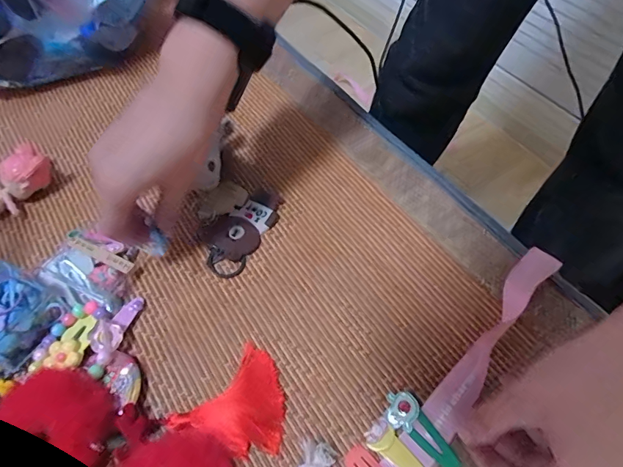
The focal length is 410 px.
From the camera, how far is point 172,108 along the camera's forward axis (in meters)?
0.253

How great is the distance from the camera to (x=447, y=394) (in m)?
0.266

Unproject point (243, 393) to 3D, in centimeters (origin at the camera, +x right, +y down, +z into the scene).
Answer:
(-4.6, 10.9, 28.0)

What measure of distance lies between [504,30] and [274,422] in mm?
550

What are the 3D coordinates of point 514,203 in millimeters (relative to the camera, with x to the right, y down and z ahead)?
(500, -74, 1006)

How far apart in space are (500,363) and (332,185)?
197 mm

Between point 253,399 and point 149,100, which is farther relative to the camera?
point 253,399

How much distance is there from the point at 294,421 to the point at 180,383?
85mm

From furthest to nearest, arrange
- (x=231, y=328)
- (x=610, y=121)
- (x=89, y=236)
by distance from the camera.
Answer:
(x=610, y=121) → (x=89, y=236) → (x=231, y=328)

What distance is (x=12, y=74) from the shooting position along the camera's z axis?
0.421 m

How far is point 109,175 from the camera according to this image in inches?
9.71

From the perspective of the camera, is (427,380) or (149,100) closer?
(149,100)

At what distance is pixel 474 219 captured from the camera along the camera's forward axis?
348 millimetres

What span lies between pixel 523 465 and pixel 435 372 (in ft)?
0.236

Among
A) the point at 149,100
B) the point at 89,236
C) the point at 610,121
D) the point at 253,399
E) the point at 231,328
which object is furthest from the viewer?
the point at 610,121

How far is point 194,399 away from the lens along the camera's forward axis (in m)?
0.282

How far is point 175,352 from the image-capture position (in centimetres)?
29.8

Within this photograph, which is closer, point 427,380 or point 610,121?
point 427,380

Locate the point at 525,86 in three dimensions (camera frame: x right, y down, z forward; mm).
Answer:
(540, -370, 1026)

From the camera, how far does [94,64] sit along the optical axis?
45.7cm

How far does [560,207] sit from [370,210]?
0.321m

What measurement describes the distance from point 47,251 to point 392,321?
0.290 m

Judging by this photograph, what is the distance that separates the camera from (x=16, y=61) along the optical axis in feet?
1.354
